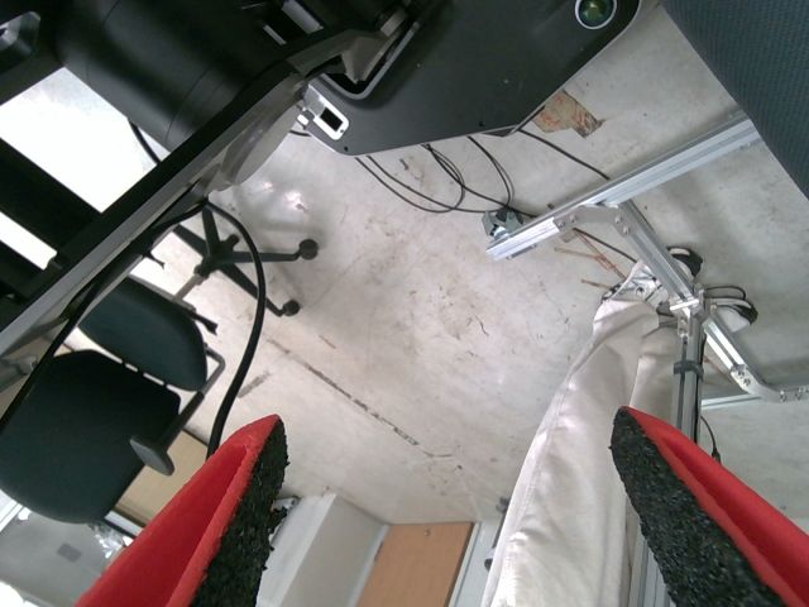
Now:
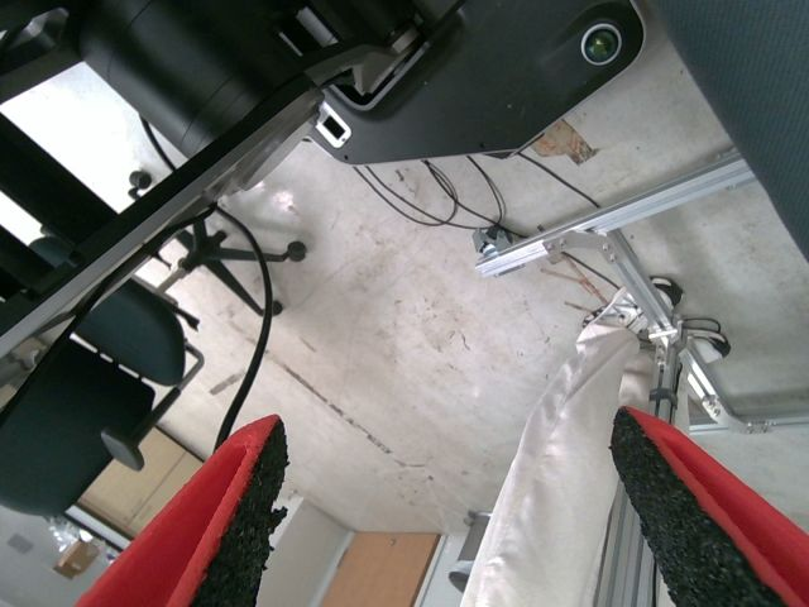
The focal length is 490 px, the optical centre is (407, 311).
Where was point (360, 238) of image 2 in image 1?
[370, 231]
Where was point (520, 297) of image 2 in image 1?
[535, 279]
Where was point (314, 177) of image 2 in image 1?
[319, 173]
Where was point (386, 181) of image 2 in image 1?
[390, 171]
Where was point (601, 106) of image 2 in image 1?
[603, 75]
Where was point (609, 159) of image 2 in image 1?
[616, 129]
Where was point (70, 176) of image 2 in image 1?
[49, 178]
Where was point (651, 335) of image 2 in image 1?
[672, 307]
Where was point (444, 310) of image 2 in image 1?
[459, 297]
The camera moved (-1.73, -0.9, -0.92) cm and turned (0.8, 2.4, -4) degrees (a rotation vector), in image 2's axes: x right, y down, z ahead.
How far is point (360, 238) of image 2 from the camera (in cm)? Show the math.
Match in image 1: (370, 231)
Lens distortion: small
With the camera's turn undone = (370, 231) rotated by (-0.8, -2.4, 4) degrees = (355, 235)
Shift in x = 355 − 360 = -5 px, too small to triangulate
Estimated depth ≈ 159.1 cm
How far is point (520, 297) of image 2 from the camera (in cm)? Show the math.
Match in image 1: (535, 279)
Lens distortion: small
With the camera's turn undone = (535, 279) rotated by (-0.8, -2.4, 4) degrees = (515, 294)
Shift in x = 515 − 520 = -5 px, too small to triangulate
Estimated depth ≈ 146.3 cm
